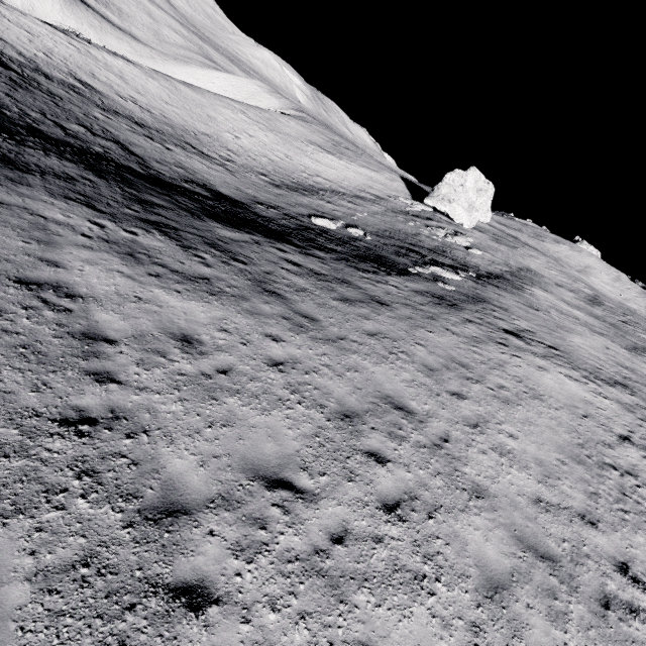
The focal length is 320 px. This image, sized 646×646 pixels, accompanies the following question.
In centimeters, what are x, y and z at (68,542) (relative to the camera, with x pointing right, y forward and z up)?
(-331, 420, -285)

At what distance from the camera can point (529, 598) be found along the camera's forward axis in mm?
6039

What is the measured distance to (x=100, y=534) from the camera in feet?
14.4

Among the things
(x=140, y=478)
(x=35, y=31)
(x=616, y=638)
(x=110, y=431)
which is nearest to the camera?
(x=140, y=478)

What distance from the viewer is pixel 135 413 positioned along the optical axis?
19.5ft

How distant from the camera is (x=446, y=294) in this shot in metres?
17.3

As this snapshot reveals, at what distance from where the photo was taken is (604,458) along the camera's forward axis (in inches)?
406

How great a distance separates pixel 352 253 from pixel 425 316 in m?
6.43

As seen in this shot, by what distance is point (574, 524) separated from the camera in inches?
309

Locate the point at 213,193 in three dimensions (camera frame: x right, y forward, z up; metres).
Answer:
(-6.70, 19.75, 7.93)

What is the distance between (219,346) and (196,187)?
49.7 feet

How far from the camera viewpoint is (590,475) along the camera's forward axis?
9.41 m

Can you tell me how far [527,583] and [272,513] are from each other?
520cm

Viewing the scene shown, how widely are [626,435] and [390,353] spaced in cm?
965

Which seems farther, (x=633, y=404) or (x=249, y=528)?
(x=633, y=404)

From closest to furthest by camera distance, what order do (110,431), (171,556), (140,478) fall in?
1. (171,556)
2. (140,478)
3. (110,431)

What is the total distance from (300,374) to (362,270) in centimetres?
938

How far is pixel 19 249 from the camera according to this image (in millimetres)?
8086

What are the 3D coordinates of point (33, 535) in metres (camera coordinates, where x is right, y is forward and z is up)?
(-3.68, 4.11, -2.71)

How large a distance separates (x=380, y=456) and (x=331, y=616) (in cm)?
306

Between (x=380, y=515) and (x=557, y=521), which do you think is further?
(x=557, y=521)

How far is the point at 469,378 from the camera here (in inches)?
438

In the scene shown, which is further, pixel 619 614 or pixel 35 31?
pixel 35 31
